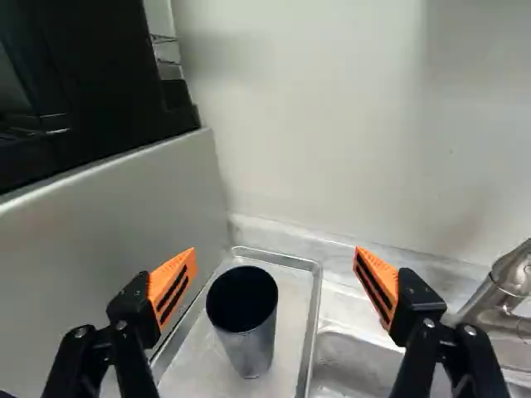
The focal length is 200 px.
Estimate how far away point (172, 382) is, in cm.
29.9
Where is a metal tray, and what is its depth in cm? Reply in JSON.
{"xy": [191, 365], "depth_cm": 31.9}
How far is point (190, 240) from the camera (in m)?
0.342
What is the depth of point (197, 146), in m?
0.312
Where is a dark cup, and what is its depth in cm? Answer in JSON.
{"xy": [242, 298], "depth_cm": 29.6}
